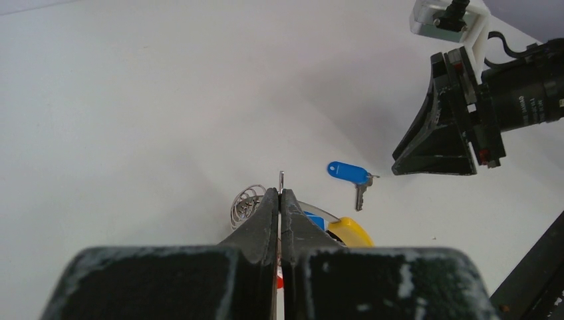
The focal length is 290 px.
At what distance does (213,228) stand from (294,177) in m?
0.106

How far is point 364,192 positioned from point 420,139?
86 millimetres

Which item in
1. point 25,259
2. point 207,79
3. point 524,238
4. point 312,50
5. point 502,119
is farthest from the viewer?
point 312,50

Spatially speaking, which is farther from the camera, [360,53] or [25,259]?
[360,53]

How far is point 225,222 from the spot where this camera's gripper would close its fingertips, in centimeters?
16.1

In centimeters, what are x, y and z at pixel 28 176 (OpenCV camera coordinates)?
(-27.2, 1.5, 30.1)

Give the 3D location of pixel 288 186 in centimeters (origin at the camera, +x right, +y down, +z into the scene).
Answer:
(0.4, 2.7, 32.7)

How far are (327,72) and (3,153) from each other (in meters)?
0.419

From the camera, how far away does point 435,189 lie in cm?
34.0

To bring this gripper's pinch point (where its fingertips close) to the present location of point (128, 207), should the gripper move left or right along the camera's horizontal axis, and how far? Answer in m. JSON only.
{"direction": "left", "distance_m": 0.158}

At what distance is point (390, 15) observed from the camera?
1.845ft

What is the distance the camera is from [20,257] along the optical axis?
0.256 metres

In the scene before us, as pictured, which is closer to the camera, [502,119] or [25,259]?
[502,119]

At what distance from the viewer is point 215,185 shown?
0.316m

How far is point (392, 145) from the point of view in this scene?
37.2cm

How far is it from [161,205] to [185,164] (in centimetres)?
5.5

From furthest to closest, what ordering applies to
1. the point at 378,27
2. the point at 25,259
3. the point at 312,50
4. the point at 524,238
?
the point at 378,27
the point at 312,50
the point at 524,238
the point at 25,259

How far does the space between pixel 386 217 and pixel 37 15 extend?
23.83 inches

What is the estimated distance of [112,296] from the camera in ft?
0.100

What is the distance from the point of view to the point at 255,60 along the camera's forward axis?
0.444 m

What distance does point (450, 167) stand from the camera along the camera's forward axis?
0.282 metres

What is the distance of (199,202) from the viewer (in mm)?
303

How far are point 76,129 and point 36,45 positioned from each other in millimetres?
189

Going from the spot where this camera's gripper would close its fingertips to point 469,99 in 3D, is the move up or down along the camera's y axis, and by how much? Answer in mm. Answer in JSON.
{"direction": "up", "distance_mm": 67}

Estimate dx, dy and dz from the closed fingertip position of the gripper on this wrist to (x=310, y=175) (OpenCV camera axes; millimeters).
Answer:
(33, -3, 185)

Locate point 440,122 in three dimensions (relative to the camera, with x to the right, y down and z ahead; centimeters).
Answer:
(13.8, -3.5, 25.1)

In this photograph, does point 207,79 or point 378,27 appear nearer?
point 207,79
